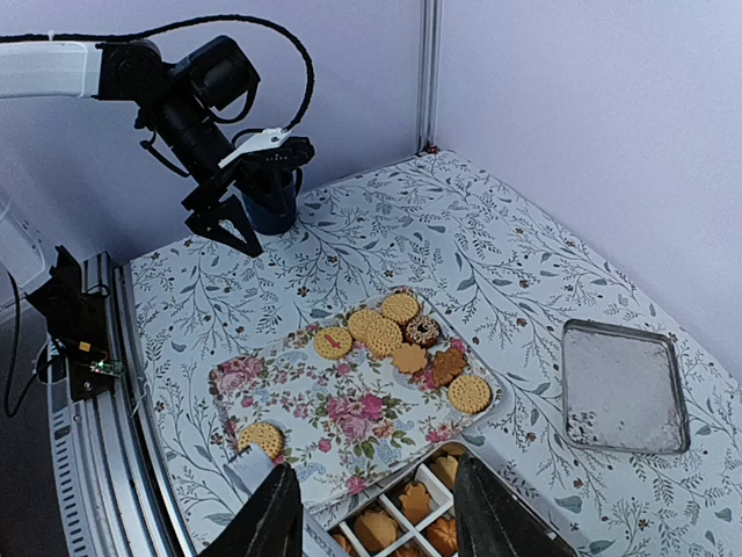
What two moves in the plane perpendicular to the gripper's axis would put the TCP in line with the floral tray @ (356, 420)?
Left 18 millimeters; down 231 millimeters.
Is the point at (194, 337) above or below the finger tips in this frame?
Above.
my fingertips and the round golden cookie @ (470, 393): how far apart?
~353 millimeters.
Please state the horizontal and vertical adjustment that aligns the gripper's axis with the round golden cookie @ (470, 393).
Right 109 millimeters; down 211 millimeters.
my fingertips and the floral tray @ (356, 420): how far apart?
~337 millimeters.
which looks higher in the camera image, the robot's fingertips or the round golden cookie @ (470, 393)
The round golden cookie @ (470, 393).
